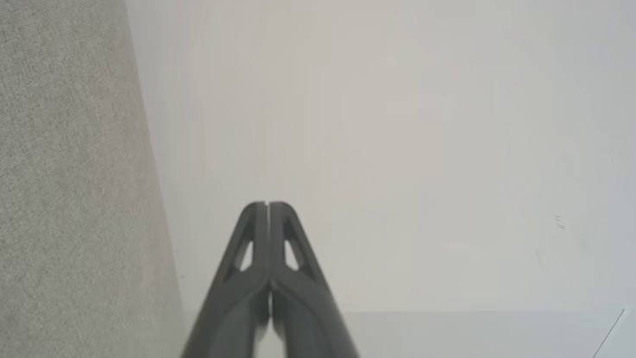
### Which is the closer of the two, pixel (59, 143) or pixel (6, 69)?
pixel (6, 69)

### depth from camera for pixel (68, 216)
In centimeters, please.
approx. 24.4cm

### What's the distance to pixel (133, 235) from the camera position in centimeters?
approx. 34.8cm

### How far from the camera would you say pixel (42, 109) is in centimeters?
approx. 21.6cm

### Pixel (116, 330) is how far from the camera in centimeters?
approx. 31.5cm

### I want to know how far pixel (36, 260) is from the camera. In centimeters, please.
approx. 21.5cm

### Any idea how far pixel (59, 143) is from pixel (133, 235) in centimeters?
approx. 13.4cm

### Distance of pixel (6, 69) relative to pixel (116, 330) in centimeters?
approx. 21.2cm

